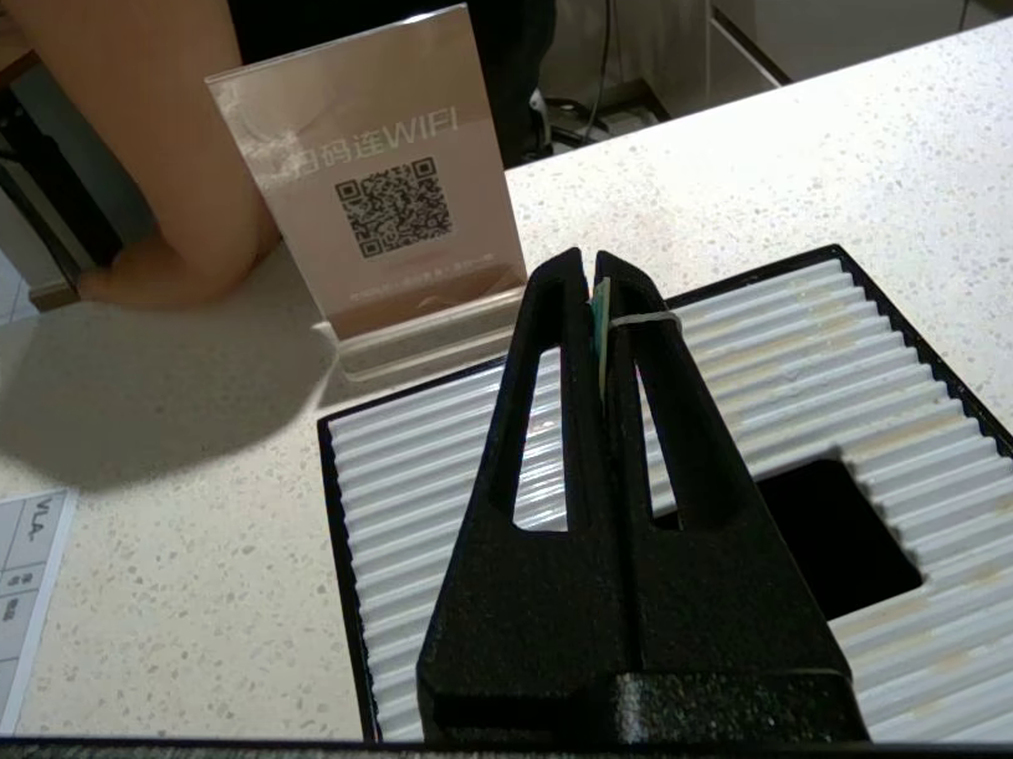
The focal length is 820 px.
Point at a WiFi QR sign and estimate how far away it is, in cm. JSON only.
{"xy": [369, 164], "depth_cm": 34.4}
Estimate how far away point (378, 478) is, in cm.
17.2
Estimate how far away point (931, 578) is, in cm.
14.1
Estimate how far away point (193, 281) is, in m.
0.446
